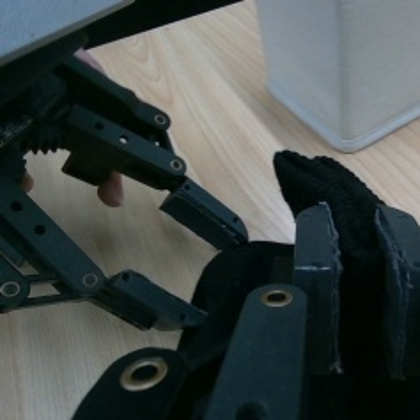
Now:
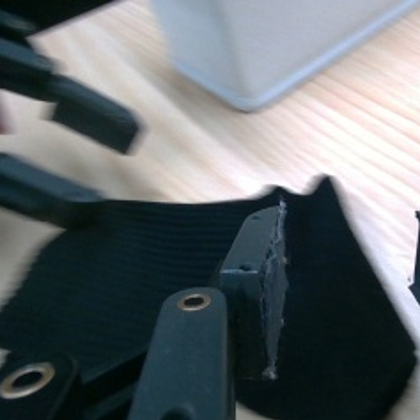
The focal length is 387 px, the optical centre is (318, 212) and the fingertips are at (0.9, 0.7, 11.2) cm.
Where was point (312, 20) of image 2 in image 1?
out of view
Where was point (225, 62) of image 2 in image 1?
[335, 105]
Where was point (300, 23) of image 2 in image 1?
[412, 75]
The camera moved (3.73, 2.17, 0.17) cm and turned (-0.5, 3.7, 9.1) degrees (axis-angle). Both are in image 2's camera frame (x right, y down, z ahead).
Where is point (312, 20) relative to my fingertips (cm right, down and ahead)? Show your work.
In image 1: out of view, so can't triangulate
Estimated depth ≈ 23.2 cm
Right of the camera = (x - centre x) · depth / focal length = (312 - 318) · 23.2 / 387 = -0.4 cm
Down from the camera = (y - centre y) · depth / focal length = (20 - 212) · 23.2 / 387 = -11.5 cm
From the fingertips = (right, down, depth) - fingertips = (-0.4, -11.5, 23.2) - (0.9, 0.7, 11.2) = (-1.3, -12.2, 12.0) cm
Between the fingers? no
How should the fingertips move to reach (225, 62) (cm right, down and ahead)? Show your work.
In image 1: (335, 105)
Lens distortion: small
With the camera's turn undone = (335, 105) rotated by (0.5, -3.7, -9.1) degrees = (293, 102)
Parallax in x = 293 - 225 = 68 px
Pixels from centre = 293 - 318 = -25 px
Depth = (focal length · move right - pixels from centre · move ahead) / parallax = (387 · 3.73 - (-25) · 0.17) / 68 = (1443.51 - (-4.25)) / 68 = 1447.76 / 68 = 21.3 cm
Right of the camera = (x - centre x) · depth / focal length = (225 - 318) · 21.3 / 387 = -5.1 cm
Down from the camera = (y - centre y) · depth / focal length = (62 - 212) · 21.3 / 387 = -8.3 cm
From the fingertips = (right, down, depth) - fingertips = (-5.1, -8.3, 21.3) - (0.9, 0.7, 11.2) = (-6.0, -9.0, 10.1) cm
Between the fingers? no
